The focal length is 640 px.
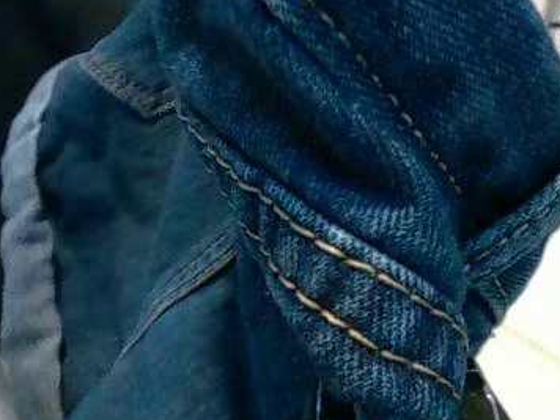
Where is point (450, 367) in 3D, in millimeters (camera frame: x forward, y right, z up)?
(72, 20, -18)

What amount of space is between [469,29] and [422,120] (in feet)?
0.039

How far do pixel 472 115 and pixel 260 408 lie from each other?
63mm

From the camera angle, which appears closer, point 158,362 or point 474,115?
point 474,115

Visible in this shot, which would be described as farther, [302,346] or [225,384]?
[225,384]

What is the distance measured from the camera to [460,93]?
76mm

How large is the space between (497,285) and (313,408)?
0.109 ft

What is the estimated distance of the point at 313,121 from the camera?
7.5cm

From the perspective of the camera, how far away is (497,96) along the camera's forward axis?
0.251ft

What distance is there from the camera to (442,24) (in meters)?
0.073

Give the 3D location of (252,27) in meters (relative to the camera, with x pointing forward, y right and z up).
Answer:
(0.076, -0.003, 0.021)

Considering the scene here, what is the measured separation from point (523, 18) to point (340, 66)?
2.3cm

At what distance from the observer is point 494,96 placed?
0.076 m

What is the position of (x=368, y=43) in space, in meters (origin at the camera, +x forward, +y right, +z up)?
(0.074, 0.010, 0.019)

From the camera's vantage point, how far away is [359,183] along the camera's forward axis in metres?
0.075

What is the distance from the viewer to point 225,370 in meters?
0.116

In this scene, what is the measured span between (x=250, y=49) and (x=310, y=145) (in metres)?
0.013

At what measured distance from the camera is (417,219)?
0.238ft

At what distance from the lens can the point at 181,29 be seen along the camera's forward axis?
86 millimetres

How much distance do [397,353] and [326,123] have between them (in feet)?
0.090
